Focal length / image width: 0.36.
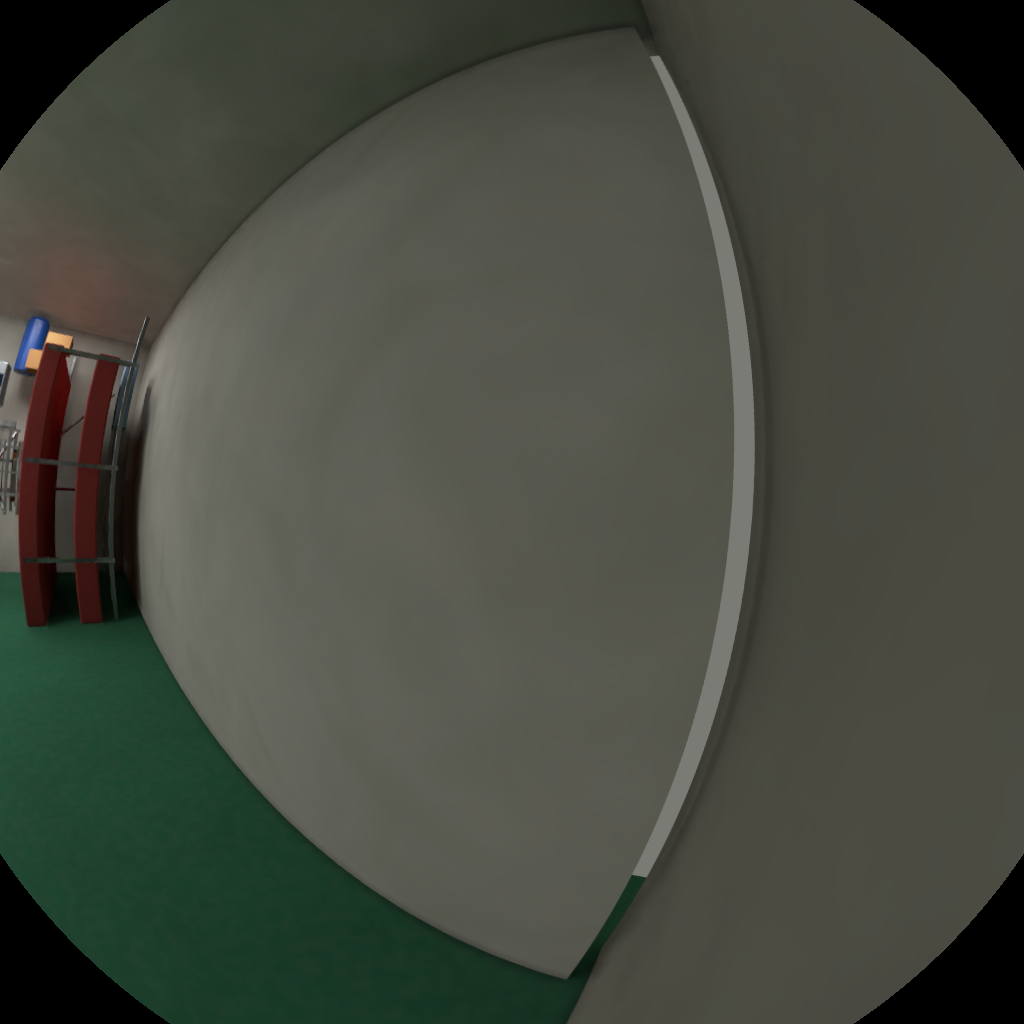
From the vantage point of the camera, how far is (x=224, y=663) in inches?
33.89

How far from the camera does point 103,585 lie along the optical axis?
76.32 inches

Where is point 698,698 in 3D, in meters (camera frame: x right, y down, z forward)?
(0.208, 0.208, 0.341)

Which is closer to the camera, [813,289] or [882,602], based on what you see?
[882,602]

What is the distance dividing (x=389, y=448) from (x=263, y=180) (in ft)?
6.103

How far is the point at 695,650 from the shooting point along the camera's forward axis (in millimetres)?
348

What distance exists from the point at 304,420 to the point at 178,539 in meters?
1.107

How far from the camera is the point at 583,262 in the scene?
41.7 cm

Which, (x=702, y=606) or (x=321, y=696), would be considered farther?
(x=321, y=696)

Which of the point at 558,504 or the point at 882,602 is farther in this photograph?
the point at 558,504

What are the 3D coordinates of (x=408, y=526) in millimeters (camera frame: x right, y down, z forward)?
(-148, 21, 518)

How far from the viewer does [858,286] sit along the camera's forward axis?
0.108m

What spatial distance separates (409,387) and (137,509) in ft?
9.935

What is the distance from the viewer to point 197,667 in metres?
1.024

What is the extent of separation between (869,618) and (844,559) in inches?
1.97

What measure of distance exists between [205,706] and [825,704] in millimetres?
1842

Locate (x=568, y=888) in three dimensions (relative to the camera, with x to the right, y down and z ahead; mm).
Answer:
(93, 617, 378)

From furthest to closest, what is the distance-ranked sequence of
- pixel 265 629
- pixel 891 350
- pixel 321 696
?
pixel 265 629 > pixel 321 696 > pixel 891 350

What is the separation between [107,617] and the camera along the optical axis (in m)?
1.492

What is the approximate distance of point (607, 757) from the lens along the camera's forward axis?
14.95 inches

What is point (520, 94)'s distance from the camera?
0.482 meters

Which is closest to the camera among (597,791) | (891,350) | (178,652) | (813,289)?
(891,350)

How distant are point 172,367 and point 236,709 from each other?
6.707 feet
